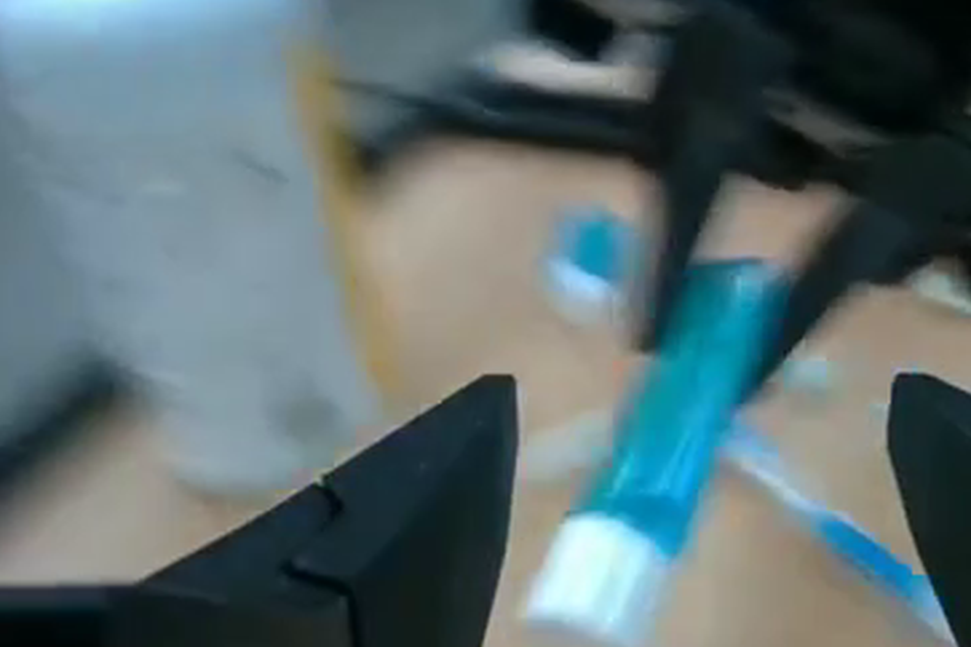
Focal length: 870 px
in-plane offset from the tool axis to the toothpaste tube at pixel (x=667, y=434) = 0.1 cm left and 3.2 cm down.
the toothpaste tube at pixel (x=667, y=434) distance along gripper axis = 4.3 cm.
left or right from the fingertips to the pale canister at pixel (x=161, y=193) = Left.
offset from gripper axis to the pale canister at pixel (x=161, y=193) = 16.2 cm left and 2.4 cm down.
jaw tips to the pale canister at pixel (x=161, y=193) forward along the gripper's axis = 17.6 cm.
